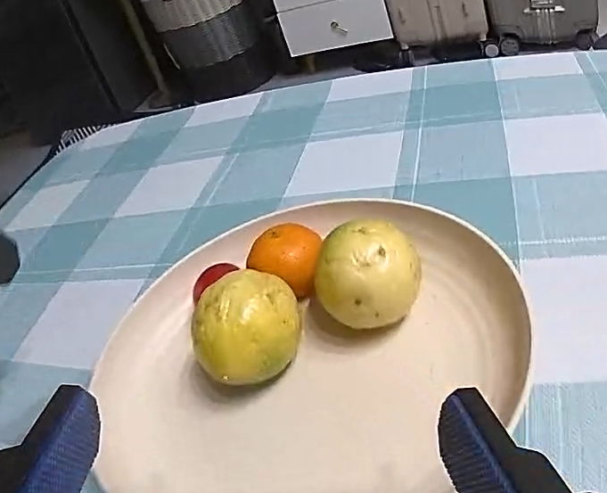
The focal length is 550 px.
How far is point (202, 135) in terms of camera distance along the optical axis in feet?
1.634

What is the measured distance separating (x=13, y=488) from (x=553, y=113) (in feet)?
1.267

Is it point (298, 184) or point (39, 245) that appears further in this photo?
point (39, 245)

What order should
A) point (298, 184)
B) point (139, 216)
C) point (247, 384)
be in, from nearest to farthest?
point (247, 384) → point (298, 184) → point (139, 216)

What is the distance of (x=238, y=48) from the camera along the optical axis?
174.6 centimetres

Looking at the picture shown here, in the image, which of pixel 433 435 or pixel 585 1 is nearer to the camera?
pixel 433 435

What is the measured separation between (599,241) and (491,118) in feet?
0.501

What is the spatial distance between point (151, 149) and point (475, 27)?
131.1 cm

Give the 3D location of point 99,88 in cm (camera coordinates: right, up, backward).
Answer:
(-76.1, 59.9, -190.2)

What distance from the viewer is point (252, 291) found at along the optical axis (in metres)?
0.223

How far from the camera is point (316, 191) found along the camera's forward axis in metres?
0.365

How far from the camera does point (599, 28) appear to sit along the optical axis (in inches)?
57.85

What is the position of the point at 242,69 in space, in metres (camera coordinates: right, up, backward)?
(-0.200, 0.602, -1.784)

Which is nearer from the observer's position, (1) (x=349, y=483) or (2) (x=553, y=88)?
(1) (x=349, y=483)

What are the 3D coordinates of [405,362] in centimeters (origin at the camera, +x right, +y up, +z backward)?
(4.4, -4.9, -22.9)

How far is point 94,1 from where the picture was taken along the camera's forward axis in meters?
1.788

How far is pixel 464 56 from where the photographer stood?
1.552m

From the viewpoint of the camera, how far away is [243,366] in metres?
0.217

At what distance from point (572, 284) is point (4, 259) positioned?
9.40 inches

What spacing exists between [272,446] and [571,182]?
0.735ft

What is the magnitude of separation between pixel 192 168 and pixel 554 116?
0.289 metres

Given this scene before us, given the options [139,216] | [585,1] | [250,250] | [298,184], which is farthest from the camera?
[585,1]

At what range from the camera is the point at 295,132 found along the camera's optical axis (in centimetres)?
44.5
